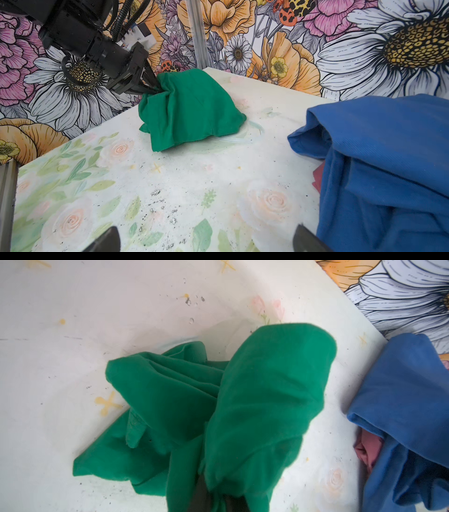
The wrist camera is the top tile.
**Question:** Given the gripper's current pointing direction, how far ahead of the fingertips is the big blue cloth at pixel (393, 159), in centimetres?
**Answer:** 6.6 cm

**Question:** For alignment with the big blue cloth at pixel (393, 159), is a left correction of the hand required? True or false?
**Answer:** False

